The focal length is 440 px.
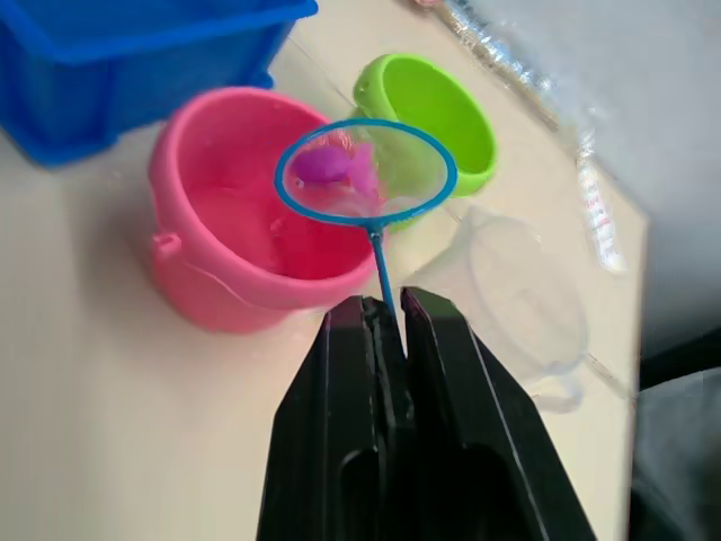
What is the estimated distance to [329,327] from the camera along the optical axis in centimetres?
7.6

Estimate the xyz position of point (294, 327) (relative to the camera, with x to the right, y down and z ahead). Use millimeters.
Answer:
(-41, 38, 277)

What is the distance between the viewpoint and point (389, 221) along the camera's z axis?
169 mm

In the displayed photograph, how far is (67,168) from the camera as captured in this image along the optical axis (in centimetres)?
24.6

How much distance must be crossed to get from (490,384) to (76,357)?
217 millimetres

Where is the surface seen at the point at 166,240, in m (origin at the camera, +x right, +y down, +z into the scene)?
(-0.083, -0.011, 0.191)

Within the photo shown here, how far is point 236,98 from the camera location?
216 mm

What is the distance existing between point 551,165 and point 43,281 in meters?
0.568

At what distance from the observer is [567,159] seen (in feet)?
2.039

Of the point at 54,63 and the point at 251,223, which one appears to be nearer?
the point at 54,63

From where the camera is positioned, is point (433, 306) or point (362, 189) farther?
point (362, 189)

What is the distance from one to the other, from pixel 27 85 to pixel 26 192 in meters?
0.053

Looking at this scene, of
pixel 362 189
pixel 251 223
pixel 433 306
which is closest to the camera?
pixel 433 306

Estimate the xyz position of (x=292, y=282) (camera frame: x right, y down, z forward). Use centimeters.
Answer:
(-2.9, 0.7, 19.1)

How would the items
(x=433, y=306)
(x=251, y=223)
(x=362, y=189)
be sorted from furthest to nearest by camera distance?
(x=251, y=223), (x=362, y=189), (x=433, y=306)

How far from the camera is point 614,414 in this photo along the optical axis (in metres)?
0.421

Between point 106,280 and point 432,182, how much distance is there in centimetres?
17.6

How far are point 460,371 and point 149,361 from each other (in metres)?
0.207

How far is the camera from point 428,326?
7.2 cm

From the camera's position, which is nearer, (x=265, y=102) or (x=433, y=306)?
(x=433, y=306)

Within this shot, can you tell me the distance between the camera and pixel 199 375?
238mm

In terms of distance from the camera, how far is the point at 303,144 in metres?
0.193

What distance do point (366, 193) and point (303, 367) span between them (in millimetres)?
123
